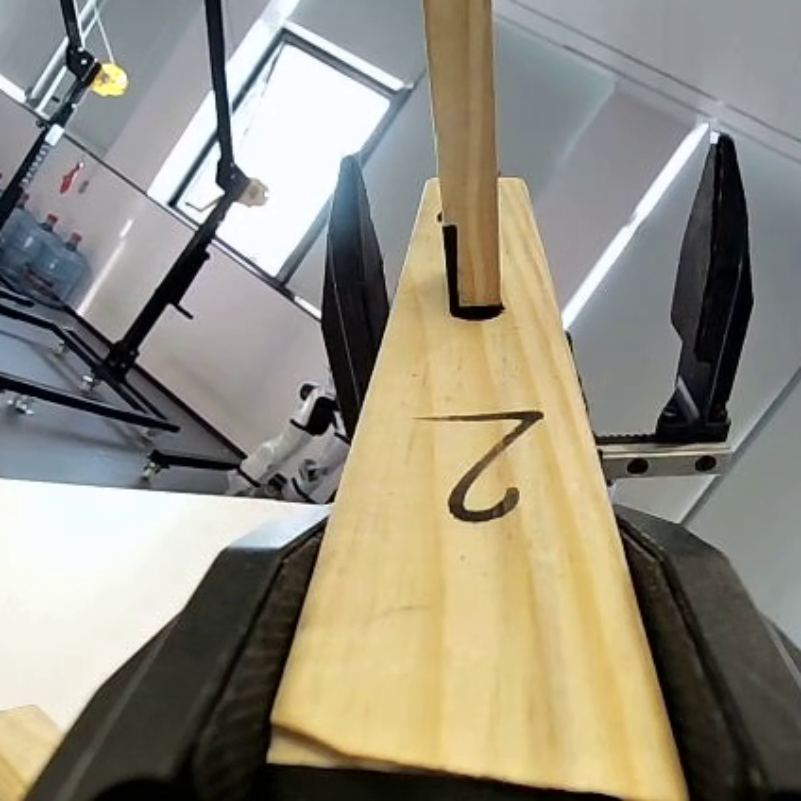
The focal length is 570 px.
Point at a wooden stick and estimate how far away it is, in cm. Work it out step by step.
Pixel: (456, 110)
Endpoints: (437, 143), (496, 140)
Size in pixels = √((496 - 437)² + (143 - 140)²) = 59 px
Actual size ≈ 1.2 cm
Depth = focal length · actual size / size in pixels = 570 · 1.2 / 59 = 11.6 cm
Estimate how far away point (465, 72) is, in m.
0.105
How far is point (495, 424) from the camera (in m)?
0.101
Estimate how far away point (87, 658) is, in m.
0.395
